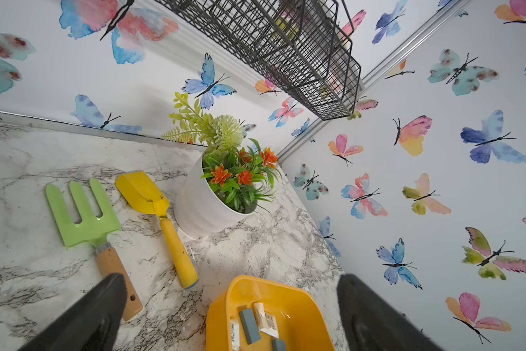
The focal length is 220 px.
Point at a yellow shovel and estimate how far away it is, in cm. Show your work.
Location: (137, 187)
Endpoints: (129, 173), (198, 278)
Span in the image = sqrt((198 - 129)^2 + (278 - 173)^2) = 126 px
Real span: about 19.7 cm
Distance from the camera = focal length * real span / span in the image = 220 * 19.7 / 126 = 34.4 cm
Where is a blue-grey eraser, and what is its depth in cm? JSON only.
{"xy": [247, 320], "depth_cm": 37.2}
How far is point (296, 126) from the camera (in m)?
0.872
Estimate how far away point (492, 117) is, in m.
0.621
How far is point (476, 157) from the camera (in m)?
0.635
